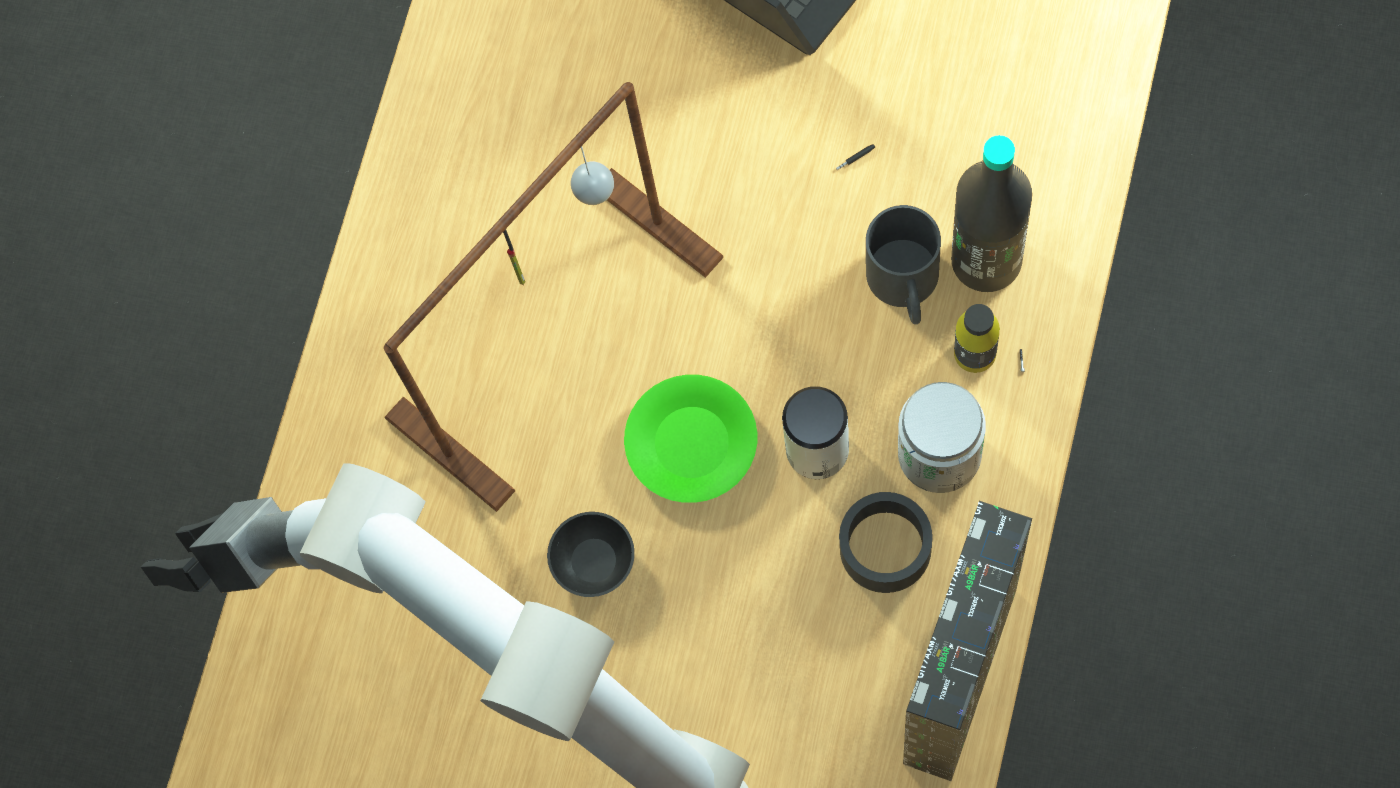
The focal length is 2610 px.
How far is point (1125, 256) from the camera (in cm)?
345.1
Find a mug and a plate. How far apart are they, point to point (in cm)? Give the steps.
Mug: pixel (903, 257), depth ≈ 279.1 cm
Plate: pixel (690, 438), depth ≈ 274.6 cm
Difference in the image plane ≈ 29.8 cm
Depth difference = 279.1 - 274.6 = 4.5 cm
Distance = sqrt(difference in the image plane^2 + depth difference^2) = sqrt(29.8^2 + 4.5^2) = 30.1 cm
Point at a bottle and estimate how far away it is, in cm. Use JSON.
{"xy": [976, 339], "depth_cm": 266.5}
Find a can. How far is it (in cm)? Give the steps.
Pixel: (816, 432)
Edge pixels: (784, 434), (847, 431)
Apparent span = sqrt((847 - 784)^2 + (434 - 431)^2) = 63 px
Actual span ≈ 6.3 cm
Distance from the camera = focal length * actual span / apparent span = 2610 * 6.3 / 63 = 261.0 cm
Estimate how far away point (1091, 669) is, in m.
3.290
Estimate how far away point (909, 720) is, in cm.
238.9
